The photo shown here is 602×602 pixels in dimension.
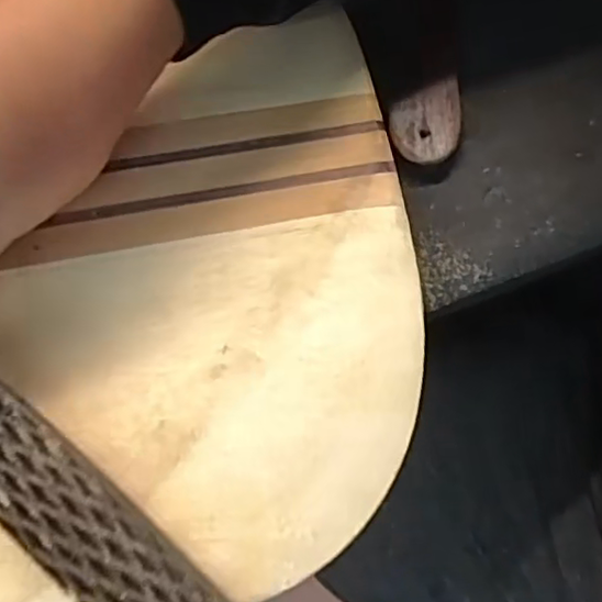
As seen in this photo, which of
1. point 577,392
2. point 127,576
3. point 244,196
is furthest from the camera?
point 577,392

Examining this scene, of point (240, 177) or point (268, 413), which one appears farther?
point (240, 177)

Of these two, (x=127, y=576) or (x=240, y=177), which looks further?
(x=240, y=177)

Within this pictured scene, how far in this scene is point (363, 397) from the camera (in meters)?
0.266

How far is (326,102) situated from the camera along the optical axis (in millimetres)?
300

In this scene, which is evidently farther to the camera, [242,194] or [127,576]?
[242,194]

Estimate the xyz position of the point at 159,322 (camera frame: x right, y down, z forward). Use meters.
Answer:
(-0.051, 0.006, 0.270)

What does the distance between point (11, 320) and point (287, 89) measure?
5.68 inches

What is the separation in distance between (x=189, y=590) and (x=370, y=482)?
0.069 meters

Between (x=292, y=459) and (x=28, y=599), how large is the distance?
91mm

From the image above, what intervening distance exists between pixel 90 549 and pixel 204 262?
4.14 inches

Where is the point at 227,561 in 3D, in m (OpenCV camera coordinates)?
(-0.022, 0.085, 0.248)

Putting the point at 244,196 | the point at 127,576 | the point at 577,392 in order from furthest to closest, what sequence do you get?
the point at 577,392 > the point at 244,196 > the point at 127,576

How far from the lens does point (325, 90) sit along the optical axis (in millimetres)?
302

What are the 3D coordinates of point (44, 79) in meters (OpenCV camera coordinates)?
(-0.077, -0.068, 0.214)

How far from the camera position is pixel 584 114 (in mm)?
330

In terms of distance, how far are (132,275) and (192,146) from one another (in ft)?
0.202

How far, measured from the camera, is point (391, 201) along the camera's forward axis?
0.285 metres

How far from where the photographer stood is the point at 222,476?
253 mm

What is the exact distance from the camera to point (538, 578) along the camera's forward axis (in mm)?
447

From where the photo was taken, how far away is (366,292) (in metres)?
0.273

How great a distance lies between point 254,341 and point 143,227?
6.6cm

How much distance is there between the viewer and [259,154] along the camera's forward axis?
0.294 m
